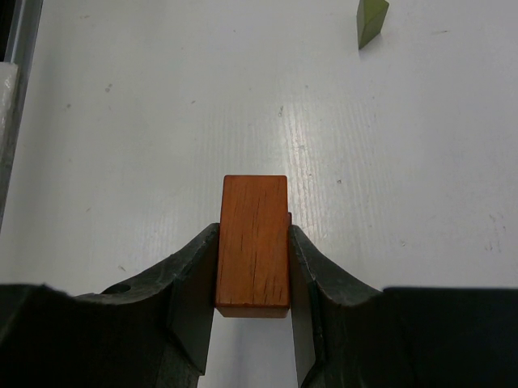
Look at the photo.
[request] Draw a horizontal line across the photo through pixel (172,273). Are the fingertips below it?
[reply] no
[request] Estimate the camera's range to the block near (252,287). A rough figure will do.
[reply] about 5 inches
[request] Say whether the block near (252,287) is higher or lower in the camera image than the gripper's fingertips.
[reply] lower
